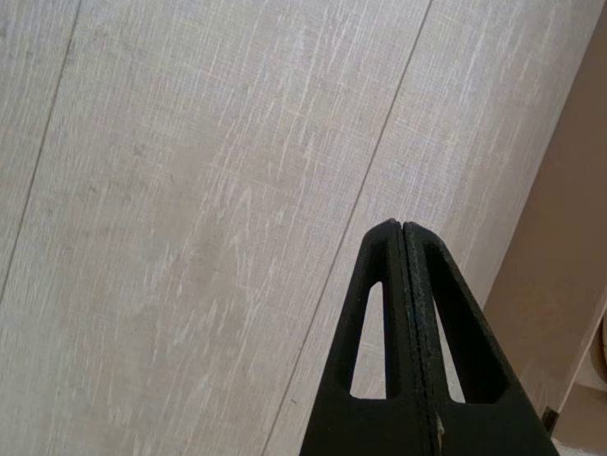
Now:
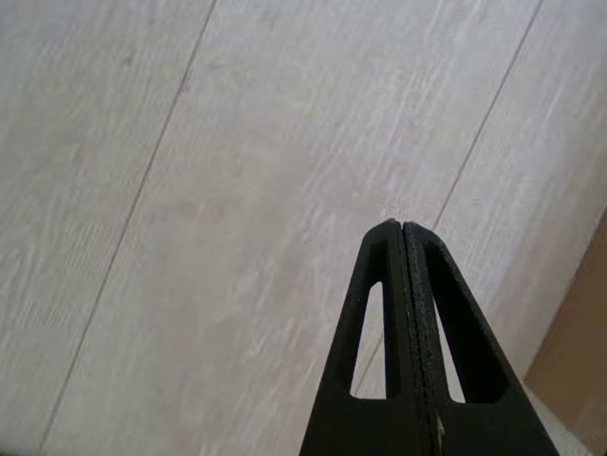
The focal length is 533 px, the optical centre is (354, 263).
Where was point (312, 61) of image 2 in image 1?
[209, 22]
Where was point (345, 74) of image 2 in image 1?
[246, 34]
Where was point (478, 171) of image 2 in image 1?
[402, 129]
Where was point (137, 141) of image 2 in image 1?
[23, 123]
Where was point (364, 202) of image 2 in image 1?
[282, 173]
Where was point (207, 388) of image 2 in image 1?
[133, 382]
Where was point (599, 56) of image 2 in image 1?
out of view
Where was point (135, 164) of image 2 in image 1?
[24, 148]
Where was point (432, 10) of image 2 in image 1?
out of view
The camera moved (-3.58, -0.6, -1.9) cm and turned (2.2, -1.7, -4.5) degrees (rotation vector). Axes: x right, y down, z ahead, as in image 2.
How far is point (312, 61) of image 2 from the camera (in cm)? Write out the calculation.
Same point in image 1: (209, 22)
Lens distortion: small
With the camera's turn undone = (209, 22) rotated by (-2.2, 1.7, 4.5) degrees = (246, 38)
Disparity in x = 246 - 312 = -66 px
Pixels from centre = 246 - 354 = -108 px
Depth = (focal length * move right - pixels from centre * move ahead) / disparity = (533 * (-3.58) - (-108) * (-1.9)) / (-66) = (-1908.14 - 205.2) / (-66) = -2113.34 / (-66) = 32.0 cm
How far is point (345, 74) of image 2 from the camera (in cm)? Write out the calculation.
Same point in image 1: (246, 34)
Lens distortion: small
With the camera's turn undone = (246, 34) rotated by (-2.2, 1.7, 4.5) degrees = (281, 52)
Disparity in x = 281 - 345 = -64 px
Pixels from centre = 281 - 354 = -73 px
Depth = (focal length * move right - pixels from centre * move ahead) / disparity = (533 * (-3.58) - (-73) * (-1.9)) / (-64) = (-1908.14 - 138.7) / (-64) = -2046.84 / (-64) = 32.0 cm
